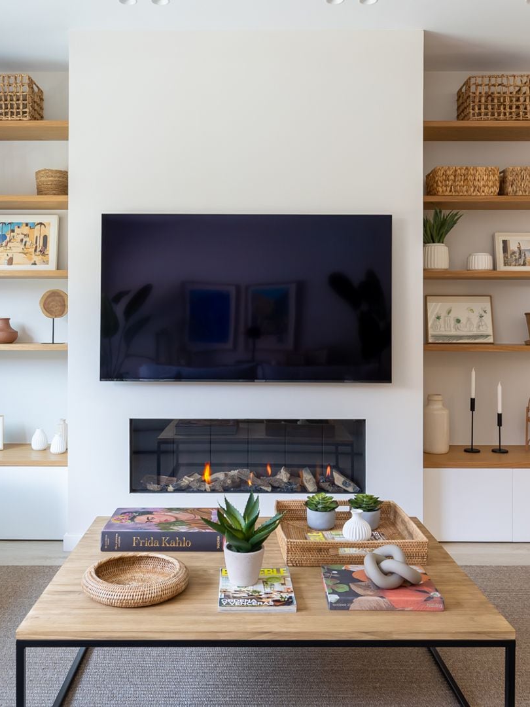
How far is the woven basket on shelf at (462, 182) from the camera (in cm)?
361.1
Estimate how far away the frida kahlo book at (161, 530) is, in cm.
218.2
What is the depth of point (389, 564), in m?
1.843
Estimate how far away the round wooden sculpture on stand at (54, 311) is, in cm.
378.9
